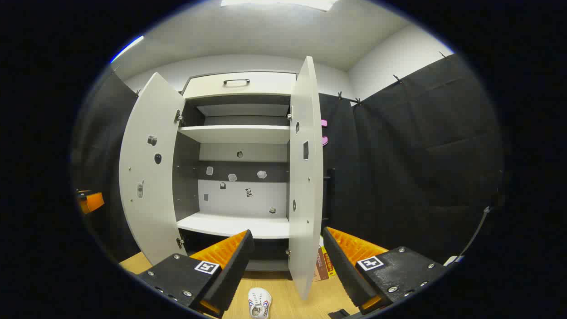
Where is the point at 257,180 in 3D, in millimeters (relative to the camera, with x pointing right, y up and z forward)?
(-139, -131, 766)

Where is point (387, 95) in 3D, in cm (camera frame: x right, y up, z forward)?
(82.6, 58.8, 81.6)

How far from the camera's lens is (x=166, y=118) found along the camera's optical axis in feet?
1.240

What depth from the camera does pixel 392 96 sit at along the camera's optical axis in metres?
0.771

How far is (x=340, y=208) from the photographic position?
951 millimetres

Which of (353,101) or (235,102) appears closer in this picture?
(235,102)

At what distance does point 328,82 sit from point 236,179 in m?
1.879

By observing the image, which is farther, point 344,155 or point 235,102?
point 344,155

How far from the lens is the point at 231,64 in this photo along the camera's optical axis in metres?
1.383

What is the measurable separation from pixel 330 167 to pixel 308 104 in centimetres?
79.9

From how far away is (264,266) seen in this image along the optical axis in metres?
0.458

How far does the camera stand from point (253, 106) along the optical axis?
67.5 centimetres

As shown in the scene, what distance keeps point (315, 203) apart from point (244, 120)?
0.732 m

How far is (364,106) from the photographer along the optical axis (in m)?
1.058

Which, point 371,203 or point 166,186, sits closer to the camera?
point 166,186

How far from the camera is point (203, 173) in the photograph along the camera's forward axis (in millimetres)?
733

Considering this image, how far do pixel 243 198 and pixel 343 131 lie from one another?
911 millimetres
